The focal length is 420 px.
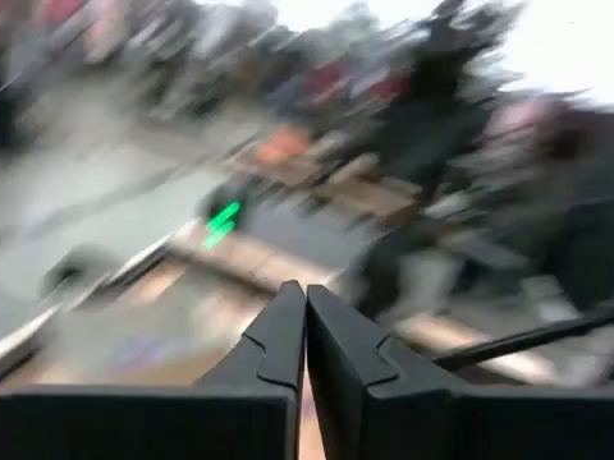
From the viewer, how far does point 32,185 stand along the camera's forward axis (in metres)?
2.79

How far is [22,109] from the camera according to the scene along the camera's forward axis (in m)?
2.91

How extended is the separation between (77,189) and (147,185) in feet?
2.01

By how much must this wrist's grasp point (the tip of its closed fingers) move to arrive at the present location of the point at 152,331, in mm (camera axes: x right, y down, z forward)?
(-204, 115, 420)

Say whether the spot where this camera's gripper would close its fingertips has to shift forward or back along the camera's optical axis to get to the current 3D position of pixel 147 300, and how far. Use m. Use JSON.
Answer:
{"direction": "forward", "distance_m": 0.411}

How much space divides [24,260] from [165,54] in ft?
9.93

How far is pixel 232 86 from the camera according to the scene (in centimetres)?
432.5

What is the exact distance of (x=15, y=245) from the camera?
206.3cm

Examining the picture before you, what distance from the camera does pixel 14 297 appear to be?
1.71 metres

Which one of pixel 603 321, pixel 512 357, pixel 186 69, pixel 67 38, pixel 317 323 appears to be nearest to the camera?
pixel 317 323

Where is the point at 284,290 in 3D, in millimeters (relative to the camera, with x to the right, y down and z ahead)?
(-5, 14, 97)

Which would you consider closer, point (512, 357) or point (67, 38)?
point (512, 357)

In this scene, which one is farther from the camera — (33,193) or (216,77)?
(216,77)

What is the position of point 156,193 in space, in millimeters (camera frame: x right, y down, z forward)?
(-1256, -304, 3358)

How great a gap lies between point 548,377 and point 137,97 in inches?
180.93

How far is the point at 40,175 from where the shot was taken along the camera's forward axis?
9.752 ft

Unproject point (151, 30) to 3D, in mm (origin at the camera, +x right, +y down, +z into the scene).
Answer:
(-1622, -2088, 4180)

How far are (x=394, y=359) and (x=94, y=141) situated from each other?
451.6cm

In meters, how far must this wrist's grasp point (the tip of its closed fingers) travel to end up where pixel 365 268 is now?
0.56

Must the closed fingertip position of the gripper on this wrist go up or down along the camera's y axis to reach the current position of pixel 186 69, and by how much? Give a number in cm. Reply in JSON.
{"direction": "up", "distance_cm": 172.8}

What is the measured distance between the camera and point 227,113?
14.456ft

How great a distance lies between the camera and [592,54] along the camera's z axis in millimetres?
3565

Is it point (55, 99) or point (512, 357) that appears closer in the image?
point (512, 357)

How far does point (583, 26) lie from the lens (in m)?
3.55

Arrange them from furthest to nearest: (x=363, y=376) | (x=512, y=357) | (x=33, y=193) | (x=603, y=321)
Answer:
(x=33, y=193), (x=512, y=357), (x=603, y=321), (x=363, y=376)

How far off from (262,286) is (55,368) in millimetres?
367

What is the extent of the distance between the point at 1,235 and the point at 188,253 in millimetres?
1982
